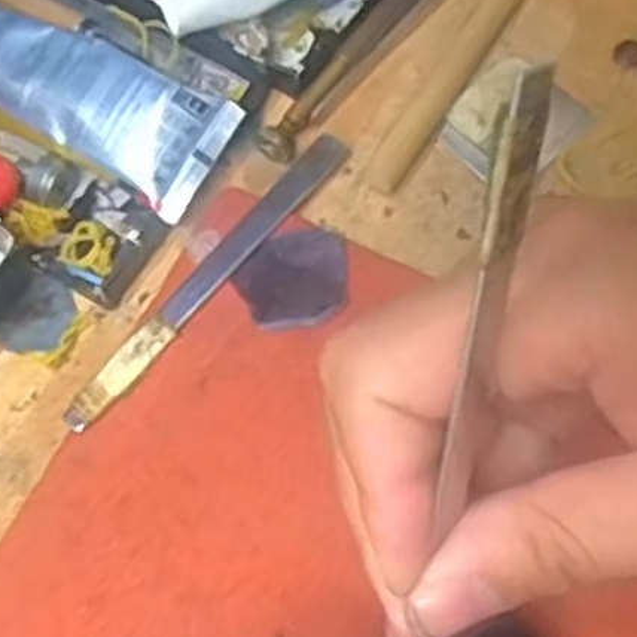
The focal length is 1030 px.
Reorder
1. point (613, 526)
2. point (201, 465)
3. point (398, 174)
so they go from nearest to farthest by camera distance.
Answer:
point (613, 526)
point (201, 465)
point (398, 174)

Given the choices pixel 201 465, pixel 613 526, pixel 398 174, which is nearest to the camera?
pixel 613 526

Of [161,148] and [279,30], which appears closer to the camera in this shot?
[161,148]

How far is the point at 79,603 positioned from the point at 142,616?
0.064 feet

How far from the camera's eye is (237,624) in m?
0.292

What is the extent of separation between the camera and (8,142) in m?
0.351

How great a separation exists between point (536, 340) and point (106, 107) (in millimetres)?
205

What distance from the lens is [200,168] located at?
1.101ft

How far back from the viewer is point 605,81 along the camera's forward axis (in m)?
0.356

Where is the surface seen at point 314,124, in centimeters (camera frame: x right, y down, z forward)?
(-0.1, -6.6, 35.1)

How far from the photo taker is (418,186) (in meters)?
0.348

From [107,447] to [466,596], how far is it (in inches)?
6.05

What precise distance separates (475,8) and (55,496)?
220 mm

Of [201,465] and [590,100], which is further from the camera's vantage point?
[590,100]

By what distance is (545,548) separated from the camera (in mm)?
190

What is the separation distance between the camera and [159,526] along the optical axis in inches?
12.00

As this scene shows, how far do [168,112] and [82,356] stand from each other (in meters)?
0.084

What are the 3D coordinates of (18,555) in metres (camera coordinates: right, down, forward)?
(-0.090, 0.071, 0.304)

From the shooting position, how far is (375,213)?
0.344 metres

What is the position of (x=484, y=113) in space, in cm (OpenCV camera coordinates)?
(5.6, -6.9, 35.1)

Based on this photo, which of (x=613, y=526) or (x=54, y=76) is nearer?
(x=613, y=526)

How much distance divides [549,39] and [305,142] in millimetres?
93

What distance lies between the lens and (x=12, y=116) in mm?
340
